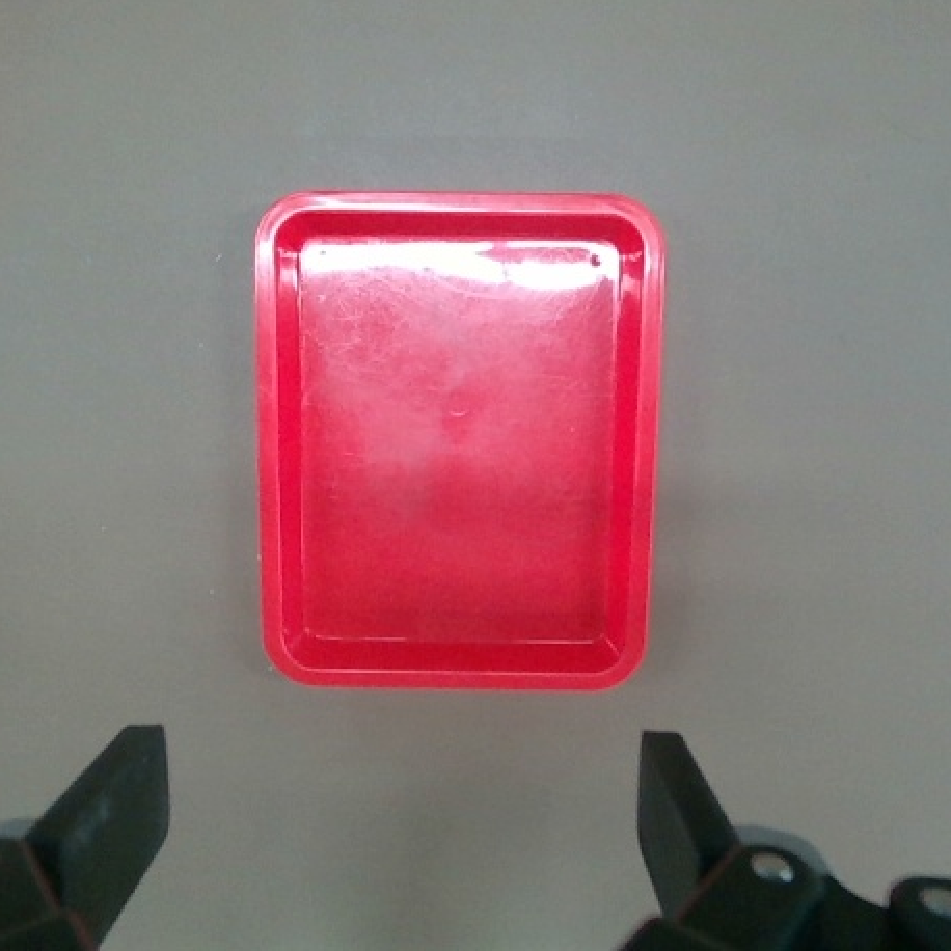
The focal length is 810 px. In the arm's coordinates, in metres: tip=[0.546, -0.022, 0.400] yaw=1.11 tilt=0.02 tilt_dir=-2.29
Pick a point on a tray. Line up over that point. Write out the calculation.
Tray: at (455, 443)
Spot straight below the gripper: (453, 477)
Error right in the image ≈ 0.001 m
Error up in the image ≈ 0.024 m
Image right, in the arm's axes = (cos(yaw), sin(yaw)) = (cos(1.11), sin(1.11)) = (0.445, 0.896)
Image up, in the arm's axes = (-sin(yaw), cos(yaw)) = (-0.896, 0.445)
Move = error right × image right + error up × image up = 0.001 × (0.445, 0.896) + 0.024 × (-0.896, 0.445) = (-0.021, 0.012) m
New position = tip + move = (0.546, -0.022) + (-0.021, 0.012) = (0.525, -0.010) m
Distance to move = √((-0.021)² + 0.012²) = 0.024 m
Lined up before moving (within 0.02 m)? 0.024 ≥ 0.02, so no
